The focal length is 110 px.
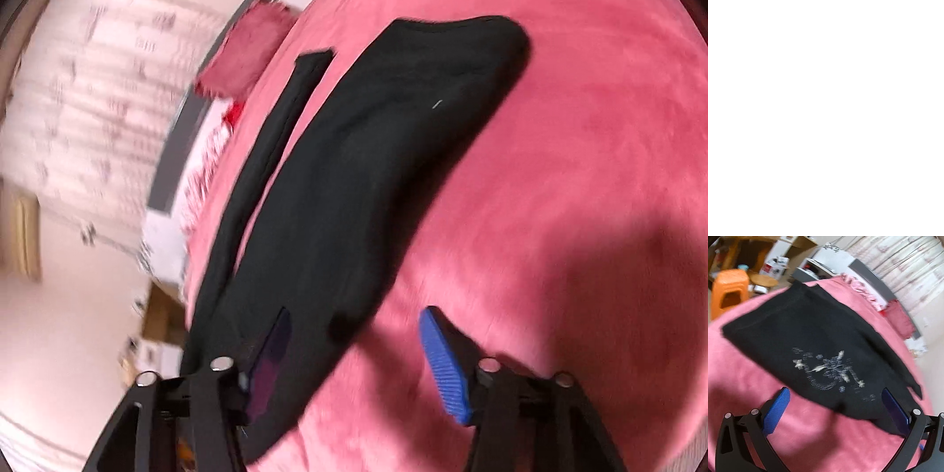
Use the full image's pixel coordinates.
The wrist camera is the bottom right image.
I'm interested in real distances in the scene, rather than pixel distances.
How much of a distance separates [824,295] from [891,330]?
3.262 feet

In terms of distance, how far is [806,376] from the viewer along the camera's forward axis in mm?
144

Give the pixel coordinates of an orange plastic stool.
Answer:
[729,293]

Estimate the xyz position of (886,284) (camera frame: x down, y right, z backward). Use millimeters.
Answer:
(-1130, 930, -1330)

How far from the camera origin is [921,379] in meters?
0.923

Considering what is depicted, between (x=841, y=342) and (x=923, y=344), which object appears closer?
(x=841, y=342)

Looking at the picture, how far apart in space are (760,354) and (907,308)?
7.111 feet

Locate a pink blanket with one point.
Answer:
(727, 373)

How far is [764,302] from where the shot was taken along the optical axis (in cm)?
17.4

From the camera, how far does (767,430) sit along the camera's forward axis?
0.193 feet

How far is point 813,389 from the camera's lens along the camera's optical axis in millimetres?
140

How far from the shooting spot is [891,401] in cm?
8.2

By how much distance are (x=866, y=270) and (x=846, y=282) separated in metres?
0.527

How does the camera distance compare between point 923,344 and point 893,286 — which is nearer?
point 893,286

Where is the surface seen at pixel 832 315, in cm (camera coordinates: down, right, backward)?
(-9.1, 1.4, -25.3)

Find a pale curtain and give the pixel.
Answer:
(917, 266)

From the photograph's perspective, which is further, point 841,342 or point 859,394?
point 841,342

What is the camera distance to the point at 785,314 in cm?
18.1

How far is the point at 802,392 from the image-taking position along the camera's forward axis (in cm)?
13.1

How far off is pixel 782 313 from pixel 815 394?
5.81 inches

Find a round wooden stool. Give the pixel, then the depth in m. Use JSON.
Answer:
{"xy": [763, 280], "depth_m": 0.629}
